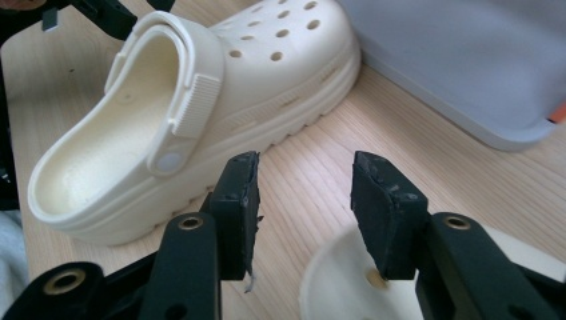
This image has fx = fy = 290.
The photo places point column 322, row 99 at a depth of 22.1 cm.
In camera coordinates, point column 371, row 102 has a depth of 23.3 cm.
For point column 434, row 251 versus point column 479, row 18, the deeper object is point column 479, row 18.
The z-distance from the camera to point column 525, row 216 is 17.3 cm.
